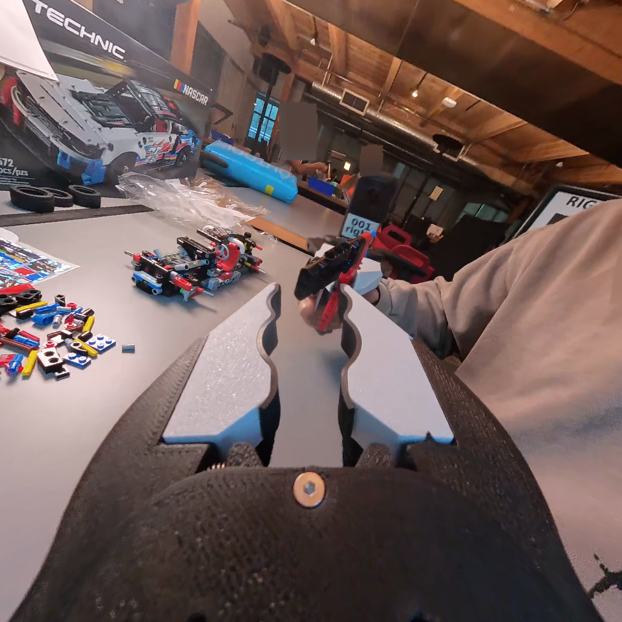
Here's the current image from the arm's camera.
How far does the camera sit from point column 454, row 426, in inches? Approx. 2.6 inches
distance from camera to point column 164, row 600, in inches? Approx. 1.5 inches
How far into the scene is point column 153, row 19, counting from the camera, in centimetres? Approx. 50.2 centimetres
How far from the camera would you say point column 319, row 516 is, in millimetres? Approx. 47 millimetres
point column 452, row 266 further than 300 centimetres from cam No
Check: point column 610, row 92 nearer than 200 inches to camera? Yes
